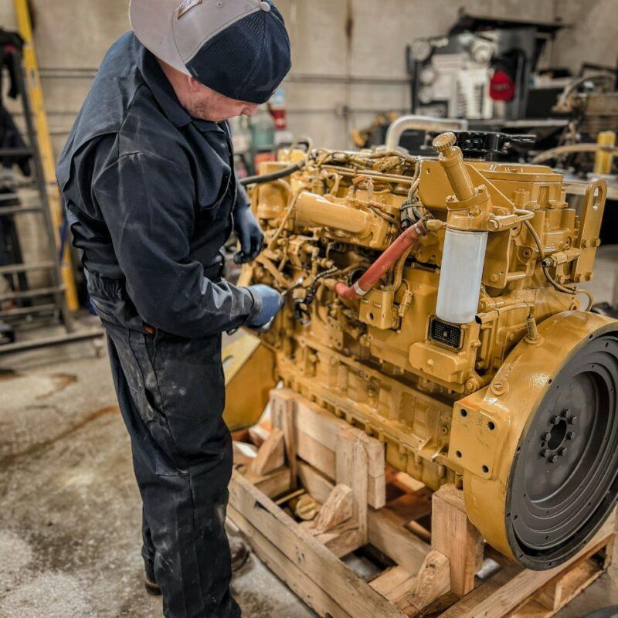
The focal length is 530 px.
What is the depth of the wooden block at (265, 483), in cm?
238.3
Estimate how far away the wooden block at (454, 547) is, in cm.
172.2
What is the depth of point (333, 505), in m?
2.062
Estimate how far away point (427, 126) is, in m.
2.414
